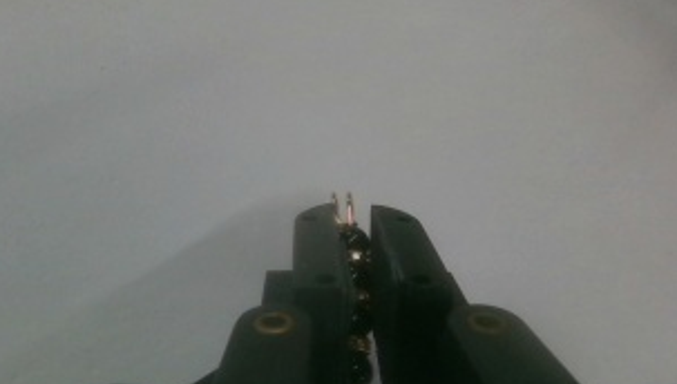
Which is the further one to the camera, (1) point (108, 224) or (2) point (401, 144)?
(2) point (401, 144)

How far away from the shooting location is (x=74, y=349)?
9.6 centimetres

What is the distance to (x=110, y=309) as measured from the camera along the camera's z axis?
0.336 feet

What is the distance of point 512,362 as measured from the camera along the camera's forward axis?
6.3cm

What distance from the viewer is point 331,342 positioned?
7.7cm

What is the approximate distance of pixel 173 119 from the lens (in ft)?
0.445

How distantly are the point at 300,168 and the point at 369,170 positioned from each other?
2.2 centimetres

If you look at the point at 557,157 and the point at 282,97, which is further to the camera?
the point at 557,157

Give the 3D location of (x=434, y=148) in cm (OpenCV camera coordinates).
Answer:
(3.1, -1.4, 16.1)

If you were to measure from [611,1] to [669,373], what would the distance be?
7.61 inches

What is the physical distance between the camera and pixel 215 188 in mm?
127

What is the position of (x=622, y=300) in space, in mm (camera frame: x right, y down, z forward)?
(85, 33, 149)

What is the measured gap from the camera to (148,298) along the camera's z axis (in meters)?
0.106

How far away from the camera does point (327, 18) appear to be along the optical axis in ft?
0.595

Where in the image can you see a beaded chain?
(358, 284)

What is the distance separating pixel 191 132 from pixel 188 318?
0.177 ft

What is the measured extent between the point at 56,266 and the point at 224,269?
0.037m
